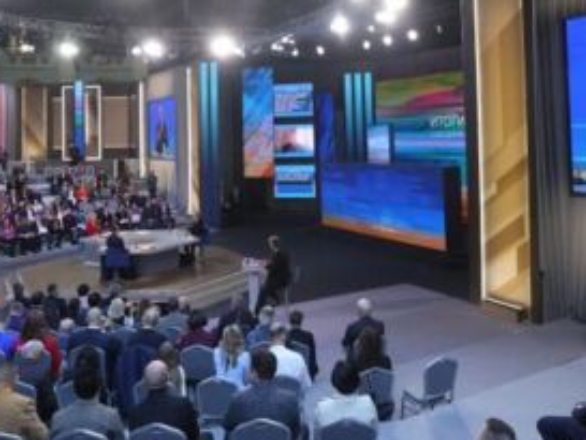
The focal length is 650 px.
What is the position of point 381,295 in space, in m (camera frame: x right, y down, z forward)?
(1.71, 1.41, 12.42)

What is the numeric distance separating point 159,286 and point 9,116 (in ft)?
57.4

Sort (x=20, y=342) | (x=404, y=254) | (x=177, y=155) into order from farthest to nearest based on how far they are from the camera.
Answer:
(x=177, y=155) > (x=404, y=254) > (x=20, y=342)

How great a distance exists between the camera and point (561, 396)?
6.39m

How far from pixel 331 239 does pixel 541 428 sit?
14428mm

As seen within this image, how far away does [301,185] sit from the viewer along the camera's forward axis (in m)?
21.5

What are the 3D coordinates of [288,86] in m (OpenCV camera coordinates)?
(-0.10, -4.43, 21.22)

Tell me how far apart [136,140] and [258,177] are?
10334 mm

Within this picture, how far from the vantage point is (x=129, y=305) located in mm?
9969

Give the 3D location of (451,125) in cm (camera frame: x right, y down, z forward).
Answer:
(411, -244, 1624)

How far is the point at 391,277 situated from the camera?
14.0 metres

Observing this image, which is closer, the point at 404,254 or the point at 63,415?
the point at 63,415

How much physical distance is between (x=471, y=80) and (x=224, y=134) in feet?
42.2

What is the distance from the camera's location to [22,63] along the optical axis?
27652 millimetres

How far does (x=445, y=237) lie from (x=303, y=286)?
3.47 metres

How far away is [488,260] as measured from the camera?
34.5 feet

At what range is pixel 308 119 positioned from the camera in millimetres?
21152

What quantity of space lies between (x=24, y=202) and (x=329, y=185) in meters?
8.55

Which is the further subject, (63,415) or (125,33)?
(125,33)

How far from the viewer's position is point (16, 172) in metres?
25.0

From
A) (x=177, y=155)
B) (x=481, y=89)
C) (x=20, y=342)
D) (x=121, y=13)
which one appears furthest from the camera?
(x=177, y=155)

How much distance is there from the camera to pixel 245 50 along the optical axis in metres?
20.7

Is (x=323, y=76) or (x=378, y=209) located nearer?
(x=378, y=209)
